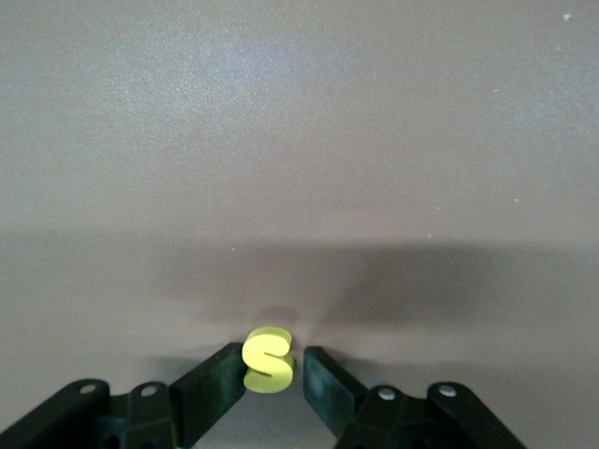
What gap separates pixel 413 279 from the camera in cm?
14.2

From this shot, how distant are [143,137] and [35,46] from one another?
0.05 meters

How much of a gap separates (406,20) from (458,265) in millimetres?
94

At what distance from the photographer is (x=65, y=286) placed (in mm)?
150

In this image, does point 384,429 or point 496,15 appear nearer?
point 384,429

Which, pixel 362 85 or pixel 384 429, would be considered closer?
pixel 384 429

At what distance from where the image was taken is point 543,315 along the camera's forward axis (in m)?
0.14

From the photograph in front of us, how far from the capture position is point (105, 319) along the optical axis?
0.15 metres

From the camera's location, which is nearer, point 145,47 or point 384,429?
point 384,429

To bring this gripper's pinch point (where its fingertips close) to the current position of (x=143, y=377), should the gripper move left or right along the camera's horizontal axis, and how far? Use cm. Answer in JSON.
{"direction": "left", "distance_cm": 5.7}

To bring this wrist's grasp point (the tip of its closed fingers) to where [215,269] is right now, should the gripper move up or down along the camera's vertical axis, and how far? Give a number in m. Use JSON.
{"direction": "up", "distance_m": 0.042}

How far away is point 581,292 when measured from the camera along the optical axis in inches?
5.47

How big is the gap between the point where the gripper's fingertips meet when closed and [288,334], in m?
0.03

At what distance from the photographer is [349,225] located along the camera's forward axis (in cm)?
14.1

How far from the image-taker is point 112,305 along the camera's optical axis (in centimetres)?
15.0

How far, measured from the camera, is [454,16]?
13.0 centimetres

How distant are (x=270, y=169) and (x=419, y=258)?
68 mm

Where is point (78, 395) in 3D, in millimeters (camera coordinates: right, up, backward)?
(-62, -47, -99)

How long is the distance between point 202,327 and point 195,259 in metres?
0.03

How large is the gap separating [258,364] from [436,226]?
0.09 metres

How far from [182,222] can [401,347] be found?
0.10 meters

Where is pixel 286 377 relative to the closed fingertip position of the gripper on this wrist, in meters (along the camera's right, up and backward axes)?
(0.005, 0.002, 0.027)

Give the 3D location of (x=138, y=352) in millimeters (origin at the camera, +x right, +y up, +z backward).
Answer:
(-69, -53, -152)

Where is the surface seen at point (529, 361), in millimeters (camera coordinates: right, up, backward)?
(91, -54, -143)

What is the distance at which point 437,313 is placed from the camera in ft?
0.47
